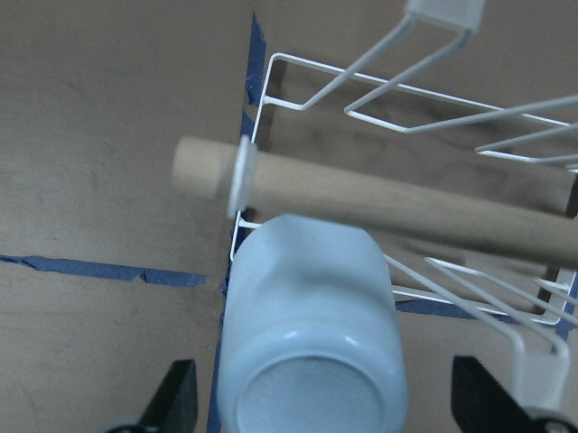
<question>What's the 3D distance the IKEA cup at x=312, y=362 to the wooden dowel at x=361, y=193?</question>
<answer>About 52 mm.</answer>
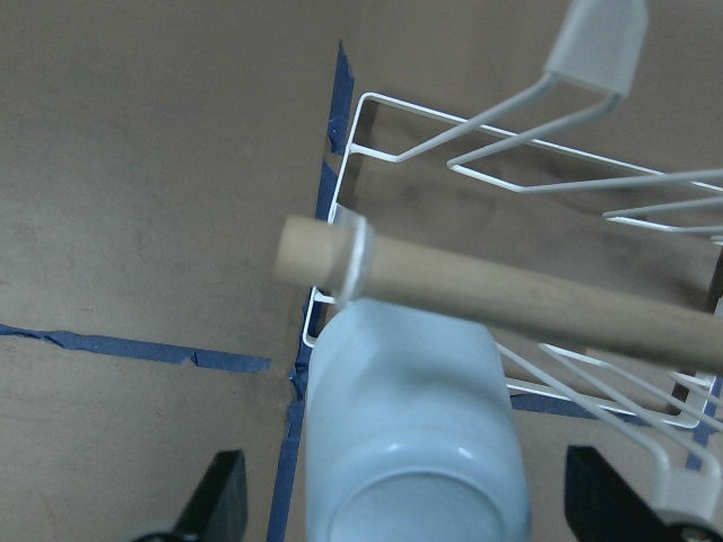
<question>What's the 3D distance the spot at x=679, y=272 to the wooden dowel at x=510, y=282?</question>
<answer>About 233 mm.</answer>
